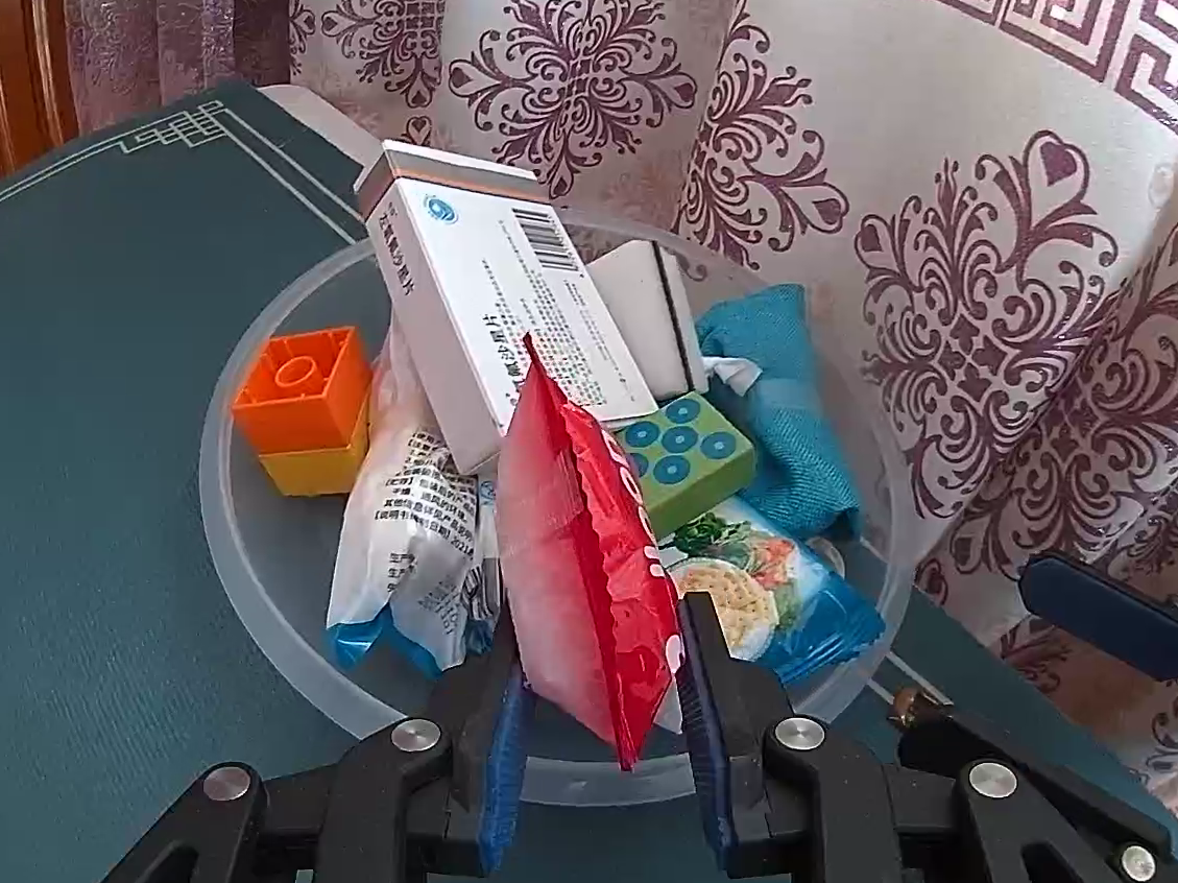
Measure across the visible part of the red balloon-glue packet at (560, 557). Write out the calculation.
Real size ~ 2.5 cm
Endpoints: (501, 572), (653, 536)
Size in the image = sqrt((653 - 501)**2 + (572 - 536)**2) = 156 px
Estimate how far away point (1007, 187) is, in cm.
14.5
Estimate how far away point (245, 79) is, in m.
0.390
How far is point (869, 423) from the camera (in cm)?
22.1
